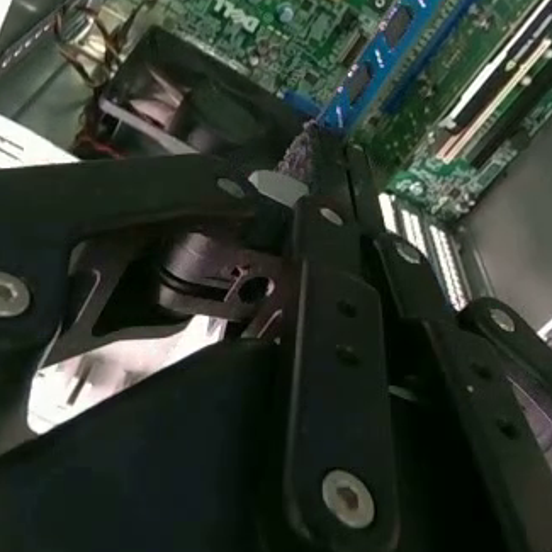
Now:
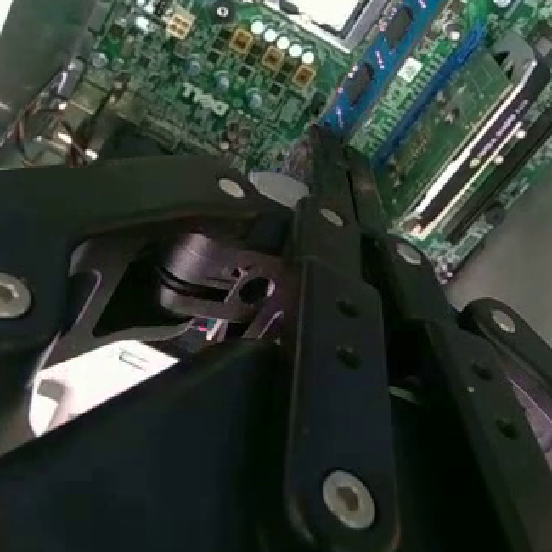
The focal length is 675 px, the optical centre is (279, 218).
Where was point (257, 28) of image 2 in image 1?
out of view
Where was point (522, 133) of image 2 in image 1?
[551, 52]
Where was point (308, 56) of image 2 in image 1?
out of view
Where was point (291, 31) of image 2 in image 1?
out of view
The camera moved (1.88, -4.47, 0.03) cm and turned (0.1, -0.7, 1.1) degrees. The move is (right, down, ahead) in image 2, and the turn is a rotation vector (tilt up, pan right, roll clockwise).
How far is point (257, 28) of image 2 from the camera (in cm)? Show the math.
Match in image 1: out of view, so can't triangulate
Depth by eye ≈ 33.1 cm
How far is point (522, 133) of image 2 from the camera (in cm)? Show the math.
Match in image 1: (551, 52)
Lens distortion: small
Without the rotation = (551, 52) rotated by (-0.1, 0.7, -1.1) degrees = (557, 47)
Shift in y = 47 - 133 = -86 px
Pixels from centre = 47 - 218 = -171 px
Depth = (focal length × move down - pixels from centre × move ahead) / shift = (675 × (-4.47) - (-171) × 0.03) / (-86) = (-3017.25 - (-5.13)) / (-86) = -3012.12 / (-86) = 35.0 cm
